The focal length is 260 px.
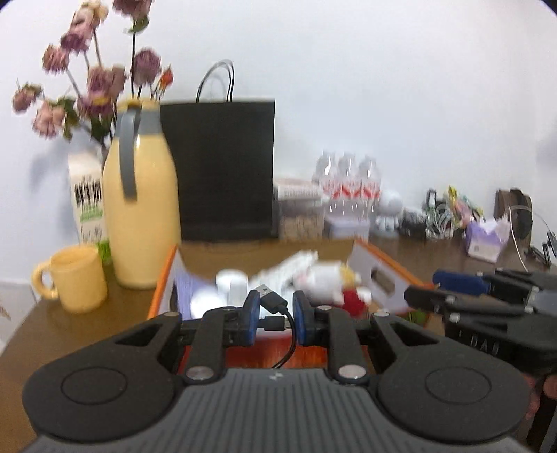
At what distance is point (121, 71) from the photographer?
12.99 inches

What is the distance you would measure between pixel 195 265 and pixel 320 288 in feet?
0.734

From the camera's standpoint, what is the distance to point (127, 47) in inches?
17.76

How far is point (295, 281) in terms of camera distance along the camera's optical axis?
30.5cm

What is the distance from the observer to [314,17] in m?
0.519

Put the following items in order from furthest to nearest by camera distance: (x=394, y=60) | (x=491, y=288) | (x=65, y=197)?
(x=394, y=60) → (x=65, y=197) → (x=491, y=288)

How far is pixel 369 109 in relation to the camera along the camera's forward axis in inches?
25.23

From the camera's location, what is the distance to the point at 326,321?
98mm

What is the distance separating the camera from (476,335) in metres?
0.114

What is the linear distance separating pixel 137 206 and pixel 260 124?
0.940 ft

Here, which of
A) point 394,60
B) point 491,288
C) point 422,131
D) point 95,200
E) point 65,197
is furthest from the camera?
point 422,131

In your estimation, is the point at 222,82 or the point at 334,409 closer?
the point at 334,409

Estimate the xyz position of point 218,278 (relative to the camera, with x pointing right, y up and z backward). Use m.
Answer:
(-0.074, -0.058, -0.323)

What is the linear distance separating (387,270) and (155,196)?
0.376 meters

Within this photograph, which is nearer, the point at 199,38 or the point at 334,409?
the point at 334,409

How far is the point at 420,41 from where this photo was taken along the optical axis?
584 millimetres

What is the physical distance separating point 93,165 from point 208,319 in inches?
19.50

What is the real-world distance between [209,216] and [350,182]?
365 mm

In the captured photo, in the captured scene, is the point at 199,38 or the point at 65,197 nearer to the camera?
the point at 199,38

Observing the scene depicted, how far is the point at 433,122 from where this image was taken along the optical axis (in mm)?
690

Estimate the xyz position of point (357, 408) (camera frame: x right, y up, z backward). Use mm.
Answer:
(18, -39, -46)

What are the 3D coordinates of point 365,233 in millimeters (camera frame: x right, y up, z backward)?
(216, -3, -606)

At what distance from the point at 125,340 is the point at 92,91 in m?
0.453
